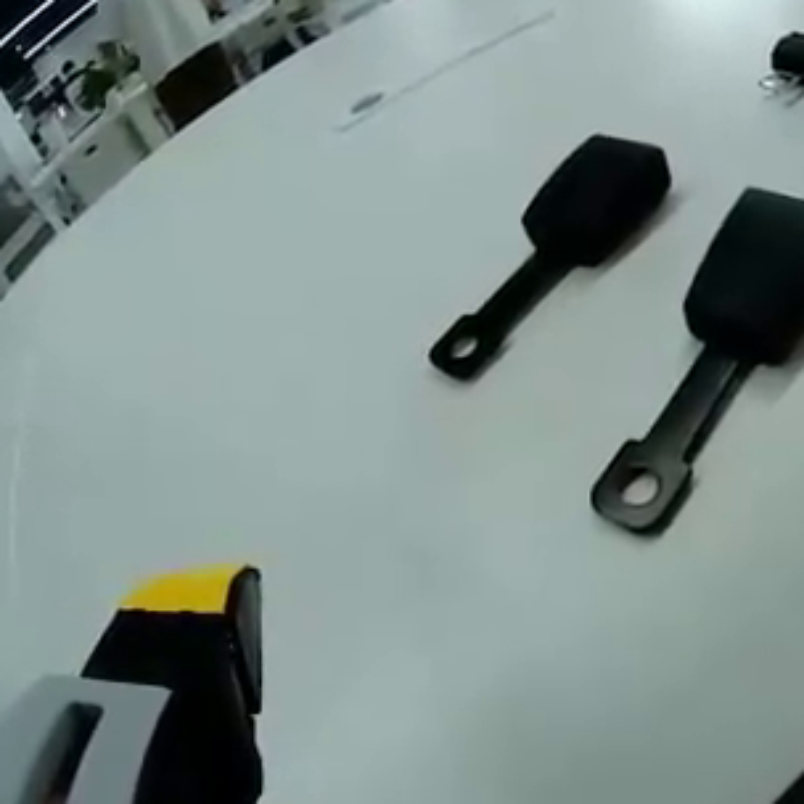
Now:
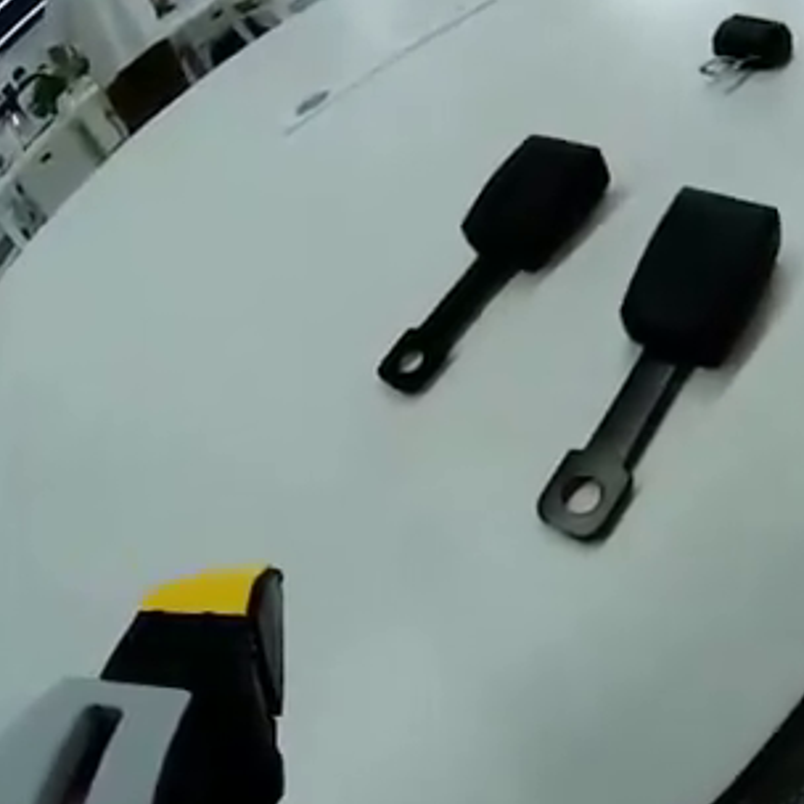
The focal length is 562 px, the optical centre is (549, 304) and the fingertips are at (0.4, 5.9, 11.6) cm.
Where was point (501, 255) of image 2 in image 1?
[560, 249]
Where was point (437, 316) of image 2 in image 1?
[493, 303]
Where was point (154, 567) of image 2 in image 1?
[168, 549]
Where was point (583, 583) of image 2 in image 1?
[634, 577]
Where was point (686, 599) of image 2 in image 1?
[743, 597]
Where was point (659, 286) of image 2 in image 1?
[723, 283]
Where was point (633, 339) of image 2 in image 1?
[694, 335]
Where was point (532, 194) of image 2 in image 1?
[594, 191]
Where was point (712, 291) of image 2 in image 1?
[777, 289]
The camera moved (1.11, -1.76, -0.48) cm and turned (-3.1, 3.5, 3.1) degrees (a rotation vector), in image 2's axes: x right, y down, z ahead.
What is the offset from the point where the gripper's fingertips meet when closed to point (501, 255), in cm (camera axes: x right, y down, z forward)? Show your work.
Match in image 1: (560, 249)
Lens distortion: small
Corrected for the turn = (560, 249) rotated by (3.1, -3.5, -3.1) degrees = (522, 218)
Disparity in y = 218 - 255 = -37 px
Pixels from centre = 218 - 304 = -86 px
Depth = (focal length · move down - pixels from centre · move ahead) / disparity = (562 · (-1.76) - (-86) · (-0.48)) / (-37) = (-989.12 - 41.28) / (-37) = -1030.4 / (-37) = 27.8 cm
Right of the camera = (x - centre x) · depth / focal length = (501 - 549) · 27.8 / 562 = -2.4 cm
Down from the camera = (y - centre y) · depth / focal length = (255 - 304) · 27.8 / 562 = -2.4 cm
From the fingertips = (right, down, depth) - fingertips = (-2.4, -2.4, 27.8) - (0.4, 5.9, 11.6) = (-2.8, -8.3, 16.2) cm
Is that point where the fingertips would close? no
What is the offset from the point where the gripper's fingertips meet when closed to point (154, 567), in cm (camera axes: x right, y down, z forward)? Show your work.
Match in image 1: (168, 549)
Lens distortion: too large to triangulate
Depth by eye ≈ 22.4 cm
Right of the camera ≈ -21.4 cm
Down from the camera ≈ 14.2 cm
From the fingertips = (right, down, depth) - fingertips = (-21.4, 14.2, 22.4) - (0.4, 5.9, 11.6) = (-21.8, 8.3, 10.8) cm
Is that point where the fingertips would close? no
